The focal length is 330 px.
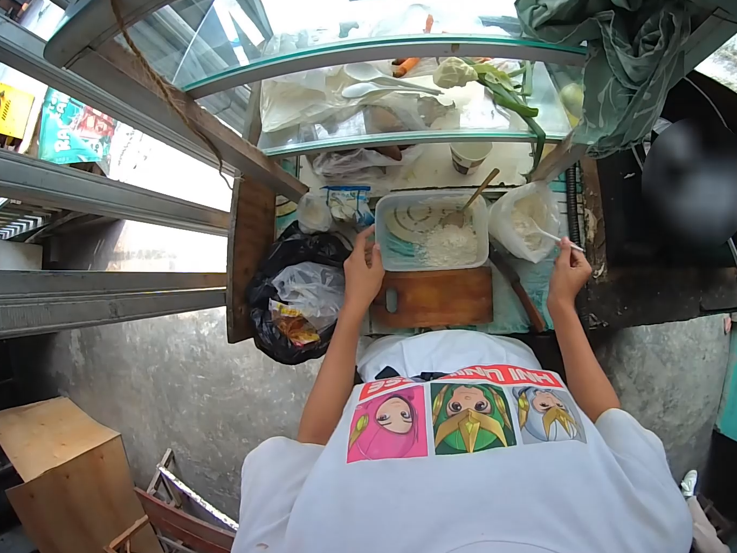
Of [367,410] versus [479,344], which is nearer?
[367,410]

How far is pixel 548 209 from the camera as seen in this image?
508mm

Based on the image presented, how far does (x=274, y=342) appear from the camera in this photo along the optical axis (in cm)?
54.1

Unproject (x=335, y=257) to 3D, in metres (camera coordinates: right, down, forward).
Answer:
(-0.060, -0.033, 0.597)

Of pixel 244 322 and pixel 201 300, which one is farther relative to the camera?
pixel 244 322

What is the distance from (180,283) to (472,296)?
1.848ft

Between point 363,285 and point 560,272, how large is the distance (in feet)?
1.010

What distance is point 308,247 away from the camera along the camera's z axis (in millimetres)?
581

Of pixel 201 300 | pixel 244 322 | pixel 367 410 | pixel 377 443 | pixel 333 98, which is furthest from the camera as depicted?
pixel 244 322

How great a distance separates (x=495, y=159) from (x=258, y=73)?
47.3 cm

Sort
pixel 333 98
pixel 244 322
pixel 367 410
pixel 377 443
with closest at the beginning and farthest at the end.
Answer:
1. pixel 377 443
2. pixel 367 410
3. pixel 333 98
4. pixel 244 322

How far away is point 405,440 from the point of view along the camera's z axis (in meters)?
0.237

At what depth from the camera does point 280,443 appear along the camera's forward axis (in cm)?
34.6

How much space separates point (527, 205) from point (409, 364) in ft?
1.180

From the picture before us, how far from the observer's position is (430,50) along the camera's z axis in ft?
0.752

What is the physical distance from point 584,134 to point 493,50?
0.356 feet

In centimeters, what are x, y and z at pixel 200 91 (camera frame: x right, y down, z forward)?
(-17.5, -18.0, 26.4)

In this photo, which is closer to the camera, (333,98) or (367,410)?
(367,410)

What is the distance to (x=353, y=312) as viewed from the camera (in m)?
0.495

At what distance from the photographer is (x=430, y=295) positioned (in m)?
0.627

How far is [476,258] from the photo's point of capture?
0.606m

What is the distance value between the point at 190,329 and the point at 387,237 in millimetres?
1402

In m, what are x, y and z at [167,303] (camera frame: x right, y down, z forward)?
(-0.296, 0.041, 0.419)
